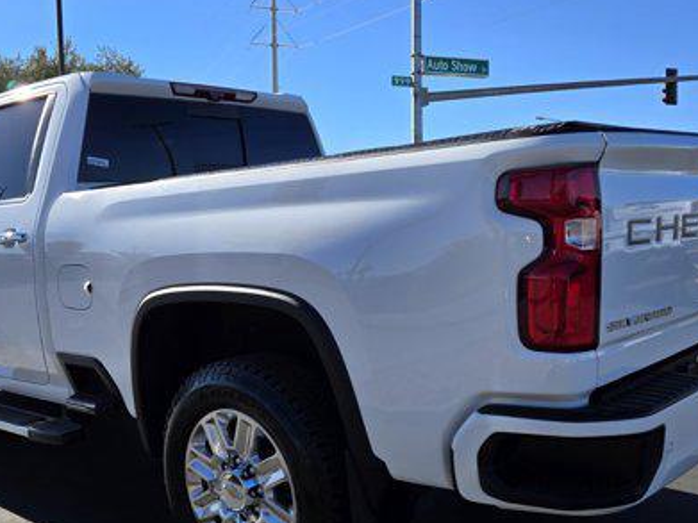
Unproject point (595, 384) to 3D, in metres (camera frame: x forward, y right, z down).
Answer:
(2.36, 0.68, 0.34)

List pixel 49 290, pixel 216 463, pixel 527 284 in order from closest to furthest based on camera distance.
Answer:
1. pixel 527 284
2. pixel 216 463
3. pixel 49 290

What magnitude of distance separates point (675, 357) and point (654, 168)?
2.10 ft

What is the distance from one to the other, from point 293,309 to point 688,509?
2.54 metres

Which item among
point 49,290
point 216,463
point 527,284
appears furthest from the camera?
point 49,290

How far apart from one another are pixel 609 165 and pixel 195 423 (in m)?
1.74

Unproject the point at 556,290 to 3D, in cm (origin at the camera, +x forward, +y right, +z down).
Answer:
(231, 56, 8)

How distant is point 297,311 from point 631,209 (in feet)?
3.49

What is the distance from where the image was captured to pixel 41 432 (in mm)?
3706

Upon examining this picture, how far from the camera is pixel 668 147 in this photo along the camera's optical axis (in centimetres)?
271

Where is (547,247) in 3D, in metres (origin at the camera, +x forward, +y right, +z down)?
(2.33, 0.54, -0.04)

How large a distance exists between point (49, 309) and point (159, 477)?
1.48 m

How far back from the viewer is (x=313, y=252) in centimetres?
269

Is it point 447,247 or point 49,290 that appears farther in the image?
point 49,290

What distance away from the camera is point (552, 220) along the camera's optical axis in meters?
2.33

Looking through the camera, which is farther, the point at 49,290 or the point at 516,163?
the point at 49,290

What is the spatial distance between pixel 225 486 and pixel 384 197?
130 cm

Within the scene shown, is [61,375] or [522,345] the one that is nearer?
[522,345]

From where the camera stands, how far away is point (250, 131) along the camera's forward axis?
484 centimetres

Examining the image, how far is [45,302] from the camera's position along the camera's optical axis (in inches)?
147

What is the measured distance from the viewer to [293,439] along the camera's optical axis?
9.12 feet

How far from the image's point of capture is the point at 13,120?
4407mm

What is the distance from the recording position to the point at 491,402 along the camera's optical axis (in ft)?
7.78
